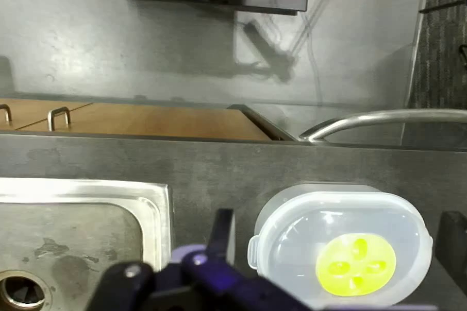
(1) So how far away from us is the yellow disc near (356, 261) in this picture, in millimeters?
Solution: 495
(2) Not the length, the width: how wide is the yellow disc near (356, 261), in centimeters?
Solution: 10.8
